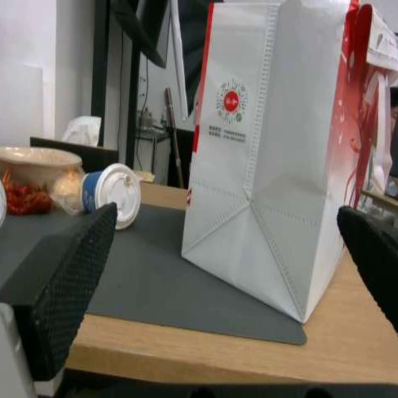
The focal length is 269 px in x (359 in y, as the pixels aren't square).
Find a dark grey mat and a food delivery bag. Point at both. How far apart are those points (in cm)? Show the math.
Dark grey mat: pixel (158, 282), depth ≈ 33.8 cm
Food delivery bag: pixel (268, 182), depth ≈ 32.2 cm
Offset across the image ≈ 16.4 cm
Depth offset = 33.8 − 32.2 = 1.6 cm
Total distance = √(offset across the image² + depth offset²) = √(16.4² + 1.6²) = 16.5 cm
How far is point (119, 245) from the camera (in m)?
0.422
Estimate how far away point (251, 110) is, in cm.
33.2
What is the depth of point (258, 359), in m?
0.244
